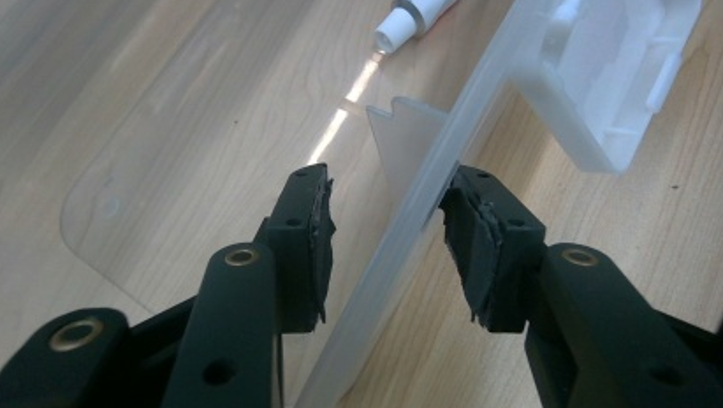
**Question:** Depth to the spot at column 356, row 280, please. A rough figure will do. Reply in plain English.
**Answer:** About 16 cm.

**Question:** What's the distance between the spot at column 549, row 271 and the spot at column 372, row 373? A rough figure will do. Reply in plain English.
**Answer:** Close to 10 cm.

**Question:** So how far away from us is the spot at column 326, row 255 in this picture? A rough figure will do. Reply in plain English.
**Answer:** Roughly 10 cm.

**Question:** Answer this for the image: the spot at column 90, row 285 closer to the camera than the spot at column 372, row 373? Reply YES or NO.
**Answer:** NO.

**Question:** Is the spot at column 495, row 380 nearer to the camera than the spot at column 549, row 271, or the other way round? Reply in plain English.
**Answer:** Should be the spot at column 549, row 271.

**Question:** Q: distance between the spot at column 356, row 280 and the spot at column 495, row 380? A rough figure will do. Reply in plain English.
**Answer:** Close to 7 cm.

